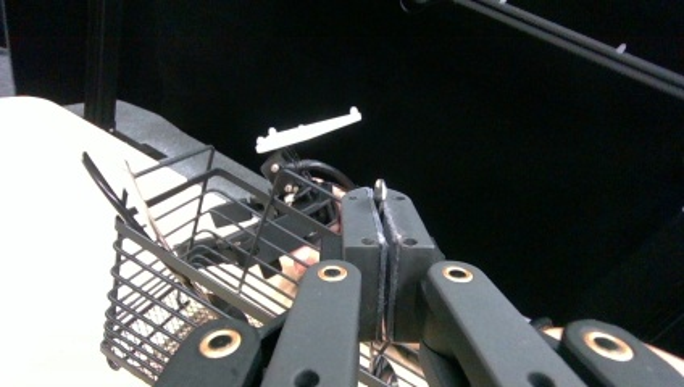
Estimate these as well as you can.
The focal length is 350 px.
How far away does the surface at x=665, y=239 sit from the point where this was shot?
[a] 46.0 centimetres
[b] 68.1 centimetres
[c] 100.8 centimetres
c
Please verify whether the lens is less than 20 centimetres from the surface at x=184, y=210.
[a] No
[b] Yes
a
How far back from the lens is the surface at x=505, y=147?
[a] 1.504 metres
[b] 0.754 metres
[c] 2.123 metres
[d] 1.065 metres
d
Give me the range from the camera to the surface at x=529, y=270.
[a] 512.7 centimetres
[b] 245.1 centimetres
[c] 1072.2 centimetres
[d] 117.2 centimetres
d
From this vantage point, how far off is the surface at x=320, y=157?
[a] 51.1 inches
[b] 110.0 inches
a
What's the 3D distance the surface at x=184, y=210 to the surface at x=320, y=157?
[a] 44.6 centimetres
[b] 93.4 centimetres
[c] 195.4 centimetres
b
